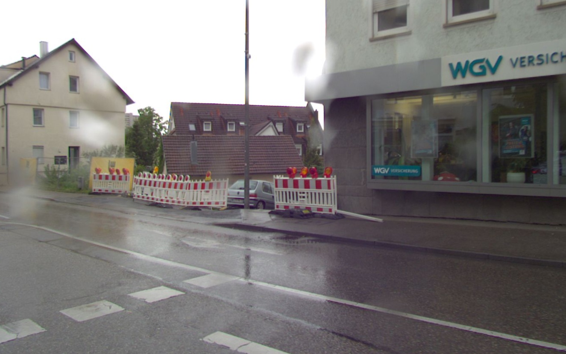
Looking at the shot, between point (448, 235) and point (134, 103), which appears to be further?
point (134, 103)

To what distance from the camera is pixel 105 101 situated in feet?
121

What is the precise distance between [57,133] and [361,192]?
100 feet

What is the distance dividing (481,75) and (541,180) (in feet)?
8.04

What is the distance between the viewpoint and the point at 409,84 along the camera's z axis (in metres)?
10.1

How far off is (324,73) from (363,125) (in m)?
2.33

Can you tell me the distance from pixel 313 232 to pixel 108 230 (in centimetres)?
1529

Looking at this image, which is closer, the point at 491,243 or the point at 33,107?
the point at 491,243

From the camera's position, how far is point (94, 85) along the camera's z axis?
3603 centimetres

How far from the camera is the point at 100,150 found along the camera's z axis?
3661 centimetres

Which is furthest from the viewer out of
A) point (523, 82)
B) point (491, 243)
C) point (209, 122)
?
point (209, 122)

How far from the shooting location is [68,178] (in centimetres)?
2821

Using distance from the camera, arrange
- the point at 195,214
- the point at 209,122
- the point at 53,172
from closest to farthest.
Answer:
the point at 195,214 → the point at 53,172 → the point at 209,122

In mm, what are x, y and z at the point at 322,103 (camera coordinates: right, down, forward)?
(1128, -2060, 12214)

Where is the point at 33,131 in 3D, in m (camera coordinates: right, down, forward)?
(-19.61, -3.43, 32.58)

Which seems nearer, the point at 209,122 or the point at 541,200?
the point at 541,200

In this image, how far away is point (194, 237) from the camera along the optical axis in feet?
52.6

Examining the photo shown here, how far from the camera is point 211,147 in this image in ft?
111

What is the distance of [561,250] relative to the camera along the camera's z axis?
282 inches

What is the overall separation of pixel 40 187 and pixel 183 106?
24.8m

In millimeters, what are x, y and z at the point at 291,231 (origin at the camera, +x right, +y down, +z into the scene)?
(202, 1223, 9993)

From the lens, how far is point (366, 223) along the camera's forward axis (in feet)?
35.1

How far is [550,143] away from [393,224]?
363 centimetres
